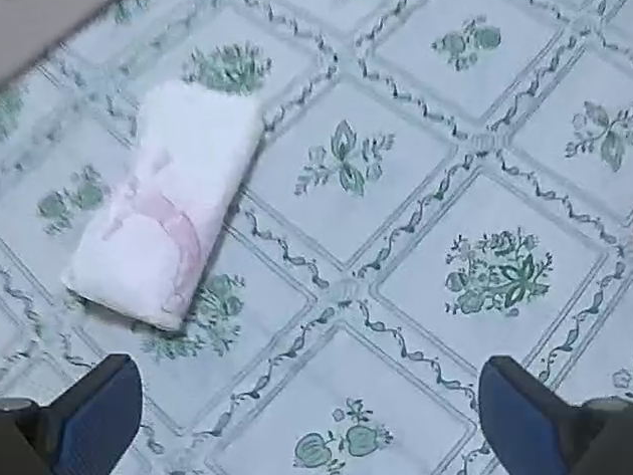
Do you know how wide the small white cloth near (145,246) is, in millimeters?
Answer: 49 mm
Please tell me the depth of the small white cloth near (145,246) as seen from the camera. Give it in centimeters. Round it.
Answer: 31 cm
